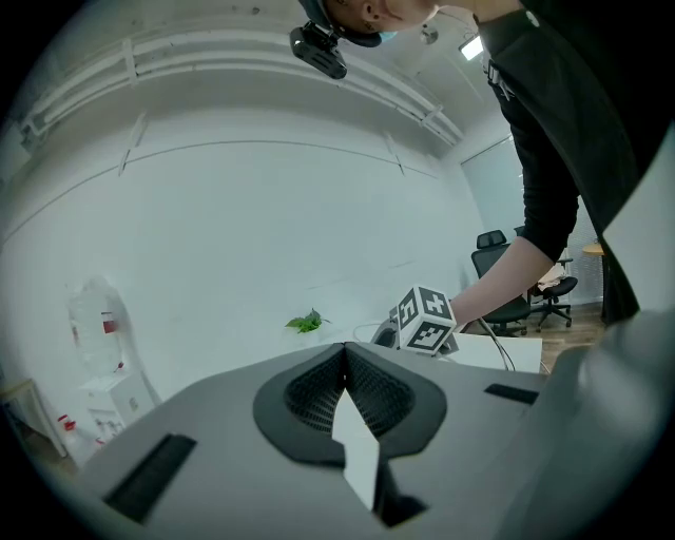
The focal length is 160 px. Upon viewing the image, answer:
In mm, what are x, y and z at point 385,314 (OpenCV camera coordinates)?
(370, 378, 1192)

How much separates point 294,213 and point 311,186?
282 millimetres

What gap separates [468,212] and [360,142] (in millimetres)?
2135

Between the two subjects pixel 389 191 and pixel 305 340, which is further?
pixel 389 191

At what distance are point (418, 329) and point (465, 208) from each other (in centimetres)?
307.6

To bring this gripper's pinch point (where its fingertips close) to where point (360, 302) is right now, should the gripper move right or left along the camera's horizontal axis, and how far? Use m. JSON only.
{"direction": "right", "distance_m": 0.148}

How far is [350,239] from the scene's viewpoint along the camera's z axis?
3.857ft

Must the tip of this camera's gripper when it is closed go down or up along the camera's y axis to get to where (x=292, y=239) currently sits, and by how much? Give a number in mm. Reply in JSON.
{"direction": "up", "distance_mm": 223}

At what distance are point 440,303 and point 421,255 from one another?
1510mm

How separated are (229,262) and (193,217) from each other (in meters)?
0.362

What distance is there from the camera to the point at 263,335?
0.795 meters

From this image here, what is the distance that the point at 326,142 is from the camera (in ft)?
4.175

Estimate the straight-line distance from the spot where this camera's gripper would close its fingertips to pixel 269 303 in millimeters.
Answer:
851

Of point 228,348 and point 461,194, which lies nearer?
point 228,348

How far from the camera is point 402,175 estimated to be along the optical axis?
1.700 meters

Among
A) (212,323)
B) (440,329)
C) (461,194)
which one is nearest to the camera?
(440,329)

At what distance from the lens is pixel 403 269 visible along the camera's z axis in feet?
4.512

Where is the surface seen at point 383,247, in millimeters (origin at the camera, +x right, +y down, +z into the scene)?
(381, -164, 1312)

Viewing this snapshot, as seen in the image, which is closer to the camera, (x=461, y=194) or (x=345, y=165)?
(x=345, y=165)

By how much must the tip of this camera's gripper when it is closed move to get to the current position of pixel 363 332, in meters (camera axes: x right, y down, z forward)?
(0.144, 0.349, 0.810)

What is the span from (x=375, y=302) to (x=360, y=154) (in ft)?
4.771

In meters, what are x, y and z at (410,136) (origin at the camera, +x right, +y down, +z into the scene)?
(1.263, -2.273, 2.178)

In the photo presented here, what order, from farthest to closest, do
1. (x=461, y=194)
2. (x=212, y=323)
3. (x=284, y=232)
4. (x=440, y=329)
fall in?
(x=461, y=194) > (x=284, y=232) > (x=212, y=323) > (x=440, y=329)

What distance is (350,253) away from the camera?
1.153m

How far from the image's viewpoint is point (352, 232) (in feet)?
3.925

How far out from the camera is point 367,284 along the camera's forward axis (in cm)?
116.8

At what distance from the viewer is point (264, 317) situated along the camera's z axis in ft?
2.681
